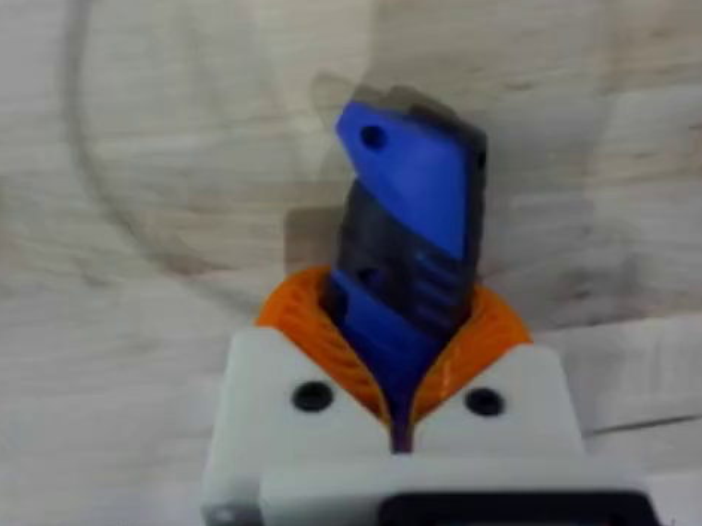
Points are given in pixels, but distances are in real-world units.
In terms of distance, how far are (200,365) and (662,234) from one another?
0.183 metres

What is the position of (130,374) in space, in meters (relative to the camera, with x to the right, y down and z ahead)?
(-0.087, 0.044, 0.223)

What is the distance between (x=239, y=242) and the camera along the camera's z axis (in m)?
0.196

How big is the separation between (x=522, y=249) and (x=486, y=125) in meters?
0.049

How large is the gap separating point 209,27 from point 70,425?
0.565 feet

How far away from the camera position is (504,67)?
0.168 meters

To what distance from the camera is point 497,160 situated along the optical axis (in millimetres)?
181

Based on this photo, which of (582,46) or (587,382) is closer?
(582,46)

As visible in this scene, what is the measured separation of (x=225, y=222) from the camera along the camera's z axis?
0.632 feet

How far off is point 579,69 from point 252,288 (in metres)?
0.135

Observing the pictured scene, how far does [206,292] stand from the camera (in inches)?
8.10

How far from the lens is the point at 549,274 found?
201mm

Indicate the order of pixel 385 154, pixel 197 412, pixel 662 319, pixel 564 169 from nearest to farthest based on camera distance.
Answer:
pixel 385 154 → pixel 564 169 → pixel 662 319 → pixel 197 412

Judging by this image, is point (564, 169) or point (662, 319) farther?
point (662, 319)

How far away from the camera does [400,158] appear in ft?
0.521

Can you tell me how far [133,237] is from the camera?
0.196 metres

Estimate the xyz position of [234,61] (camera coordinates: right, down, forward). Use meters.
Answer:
(-0.035, -0.062, 0.169)

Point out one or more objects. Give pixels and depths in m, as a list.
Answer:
- screwdriver (409, 204): 0.161 m
